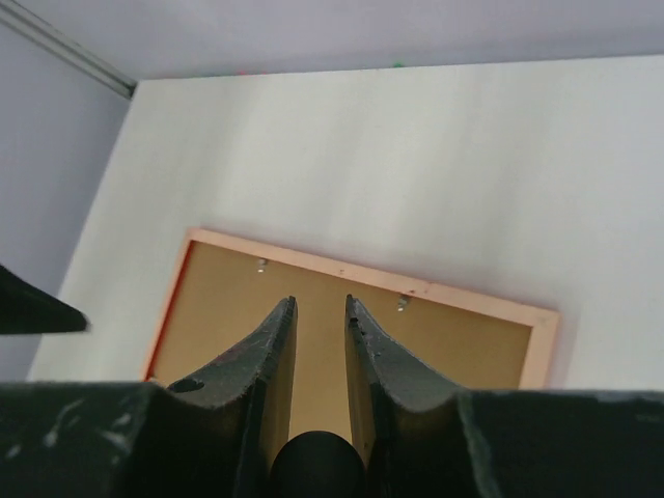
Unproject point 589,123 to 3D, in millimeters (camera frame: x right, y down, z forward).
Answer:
(216, -107, 336)

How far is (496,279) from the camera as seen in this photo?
0.342m

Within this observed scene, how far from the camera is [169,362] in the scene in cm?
50.0

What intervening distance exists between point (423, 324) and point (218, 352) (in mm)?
242

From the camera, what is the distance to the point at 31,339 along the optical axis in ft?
2.350

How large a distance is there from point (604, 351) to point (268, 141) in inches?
16.56

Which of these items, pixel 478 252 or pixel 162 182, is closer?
pixel 478 252

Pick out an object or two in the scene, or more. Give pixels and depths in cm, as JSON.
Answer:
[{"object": "dark round handle", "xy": [316, 467], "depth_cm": 8.6}]

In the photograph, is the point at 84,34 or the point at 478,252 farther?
the point at 84,34

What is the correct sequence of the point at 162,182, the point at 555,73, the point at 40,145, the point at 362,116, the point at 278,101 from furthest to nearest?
1. the point at 40,145
2. the point at 162,182
3. the point at 278,101
4. the point at 362,116
5. the point at 555,73

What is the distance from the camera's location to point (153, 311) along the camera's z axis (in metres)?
0.549

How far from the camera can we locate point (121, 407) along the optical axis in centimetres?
3.3

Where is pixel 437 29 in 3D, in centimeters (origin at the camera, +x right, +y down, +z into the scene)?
(10.1, -21.4, 38.7)

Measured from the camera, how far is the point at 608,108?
332mm

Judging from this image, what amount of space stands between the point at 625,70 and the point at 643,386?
0.252 meters

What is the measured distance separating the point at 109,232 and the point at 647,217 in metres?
0.691

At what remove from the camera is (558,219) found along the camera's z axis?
1.081 ft

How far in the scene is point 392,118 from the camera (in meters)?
0.436
